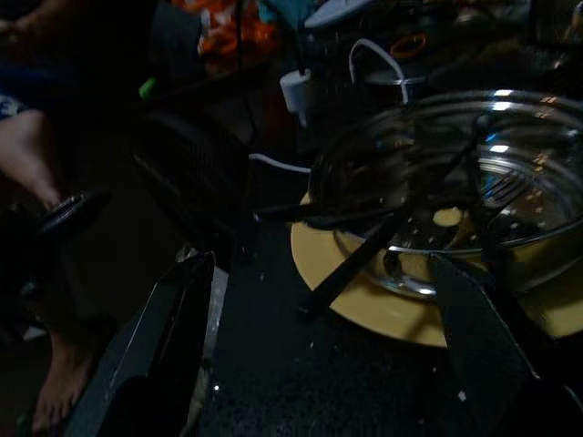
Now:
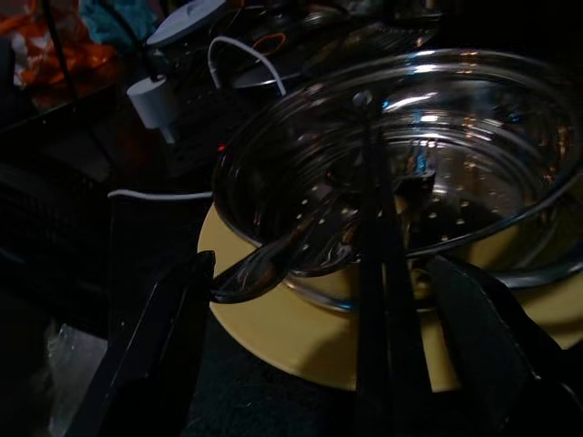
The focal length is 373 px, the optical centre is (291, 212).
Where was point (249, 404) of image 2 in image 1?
[311, 316]
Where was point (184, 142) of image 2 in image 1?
[313, 126]
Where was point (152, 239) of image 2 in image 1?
[274, 197]
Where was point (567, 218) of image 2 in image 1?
out of view
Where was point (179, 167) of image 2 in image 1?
[305, 146]
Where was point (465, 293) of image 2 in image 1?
on the gripper
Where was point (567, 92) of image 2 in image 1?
out of view
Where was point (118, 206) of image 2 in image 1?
[255, 166]
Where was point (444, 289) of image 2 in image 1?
on the gripper
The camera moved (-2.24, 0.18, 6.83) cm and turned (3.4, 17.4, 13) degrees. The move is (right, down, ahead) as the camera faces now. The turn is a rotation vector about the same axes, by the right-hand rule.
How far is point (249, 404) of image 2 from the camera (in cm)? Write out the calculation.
Same point in image 1: (311, 316)
Lens distortion: small
With the camera's turn undone = (311, 316) rotated by (-3.4, -17.4, -13) degrees = (223, 348)
Disparity in y = 348 - 404 = -56 px
Pixels from centre = 348 - 212 = 136 px
Depth = (focal length × move down - pixels from centre × move ahead) / disparity = (373 × 0.18 - 136 × 6.83) / (-56) = (67.14 - 928.88) / (-56) = -861.74 / (-56) = 15.4 cm
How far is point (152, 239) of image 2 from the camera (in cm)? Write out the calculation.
Same point in image 1: (274, 197)
Lens distortion: small
With the camera's turn undone = (274, 197) rotated by (-3.4, -17.4, -13) degrees = (156, 237)
Disparity in x = 156 - 152 = 4 px, too small to triangulate
Depth by eye ≈ 27.0 cm
